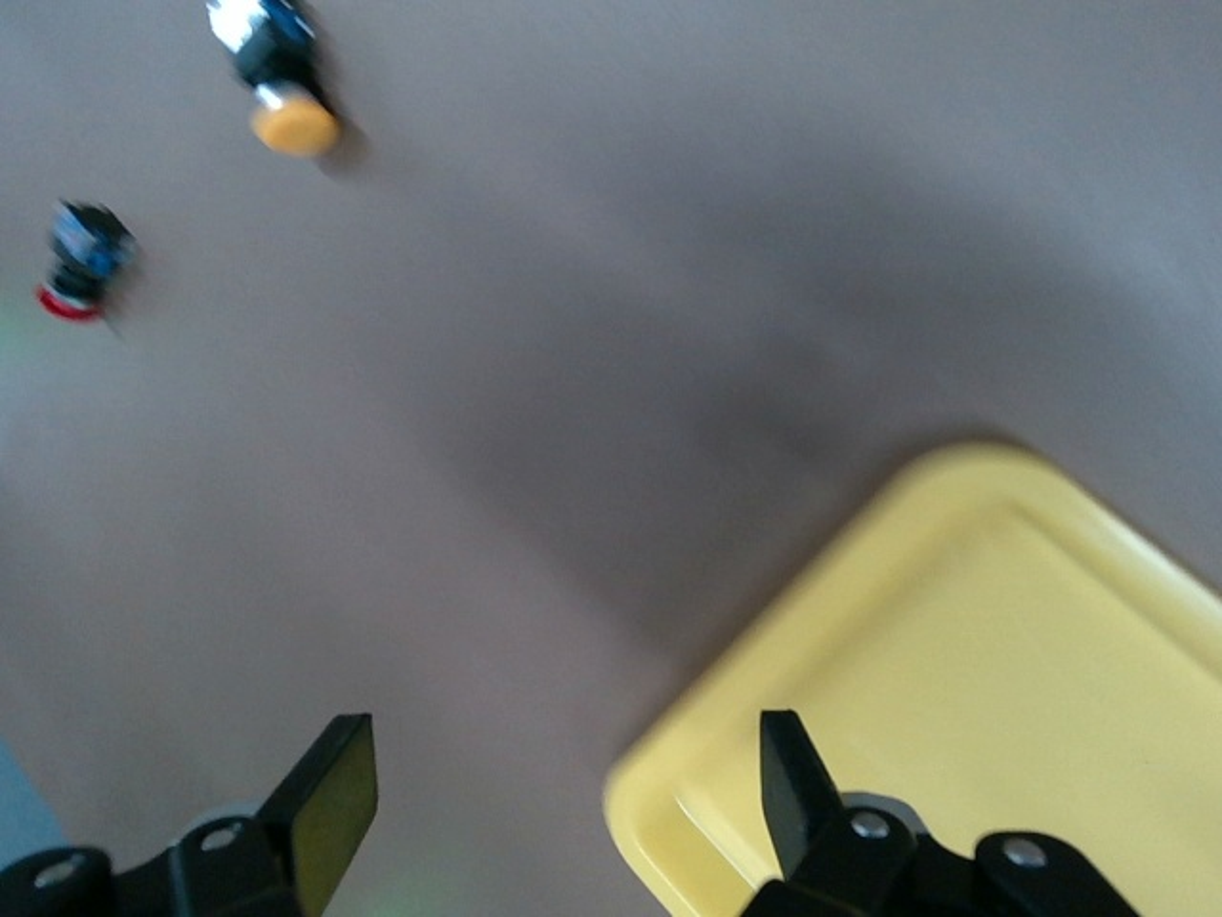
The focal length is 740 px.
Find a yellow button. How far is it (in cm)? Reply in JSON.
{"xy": [298, 128], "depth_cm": 37.7}
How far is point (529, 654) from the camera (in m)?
0.40
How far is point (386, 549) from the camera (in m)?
0.44
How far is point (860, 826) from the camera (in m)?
0.11
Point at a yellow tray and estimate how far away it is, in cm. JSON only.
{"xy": [995, 660], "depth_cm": 28.0}
